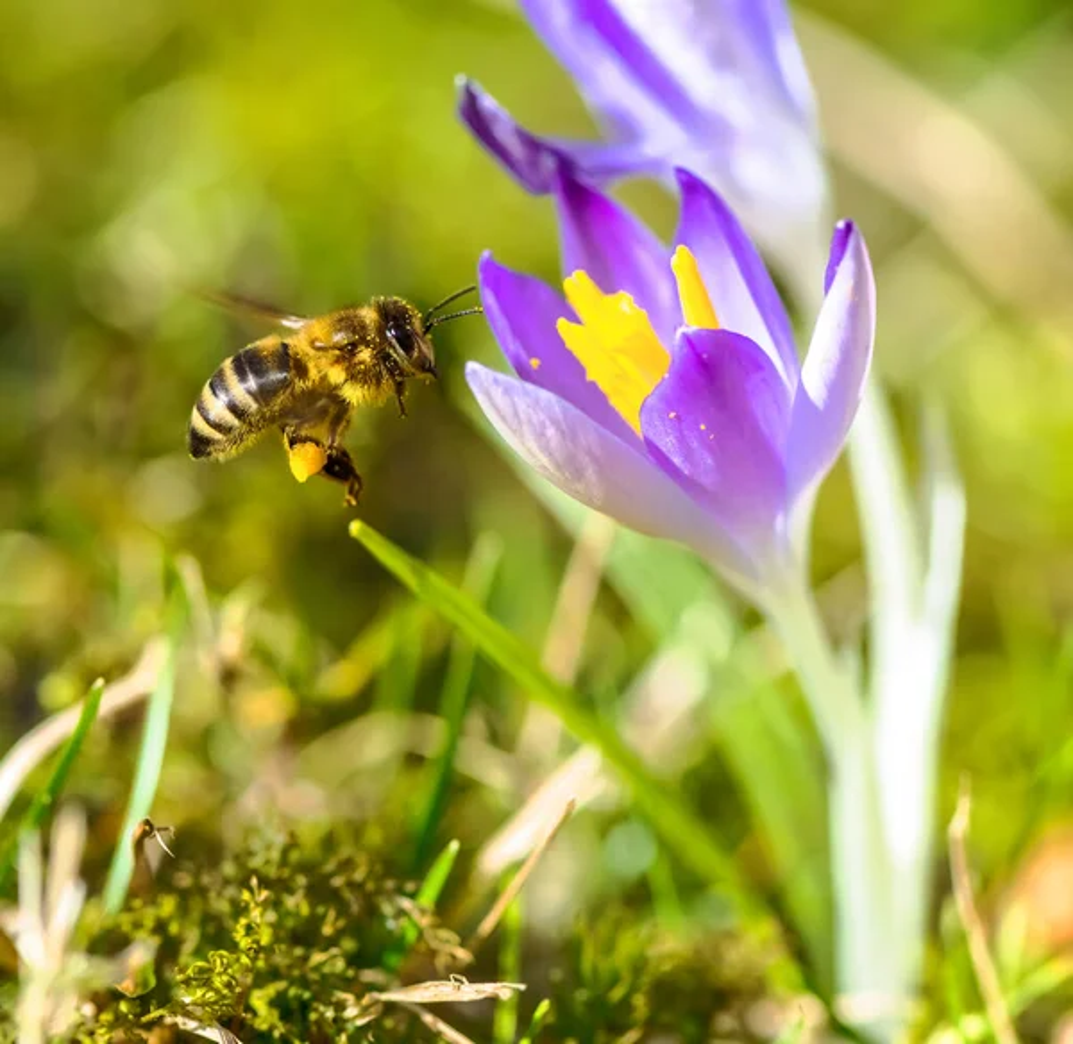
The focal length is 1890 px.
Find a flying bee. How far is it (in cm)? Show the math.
Location: (315, 383)
Opposite edges: (186, 444), (480, 308)
Size in pixels = √((480 - 186)² + (444 - 308)²) = 324 px
True size ≈ 1.6 cm
Depth = focal length × true size / size in pixels = 1890 × 1.6 / 324 = 9.3 cm
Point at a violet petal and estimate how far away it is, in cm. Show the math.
Location: (834, 365)
Opposite edges: (805, 494), (859, 233)
Size in pixels = √((859 - 805)² + (494 - 233)²) = 267 px
True size ≈ 1.1 cm
Depth = focal length × true size / size in pixels = 1890 × 1.1 / 267 = 7.8 cm
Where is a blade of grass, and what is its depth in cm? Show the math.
Location: (569, 714)
Opposite edges: (358, 521), (755, 900)
Size in pixels = √((755 - 358)² + (900 - 521)²) = 549 px
True size ≈ 2.6 cm
Depth = focal length × true size / size in pixels = 1890 × 2.6 / 549 = 9.0 cm
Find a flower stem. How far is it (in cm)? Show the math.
Location: (846, 817)
Opposite edges: (803, 581), (886, 1039)
Size in pixels = √((886 - 803)² + (1039 - 581)²) = 465 px
True size ≈ 2.4 cm
Depth = focal length × true size / size in pixels = 1890 × 2.4 / 465 = 9.8 cm
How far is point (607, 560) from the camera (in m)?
0.12
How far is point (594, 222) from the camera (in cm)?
8.9
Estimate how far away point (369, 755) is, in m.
0.11
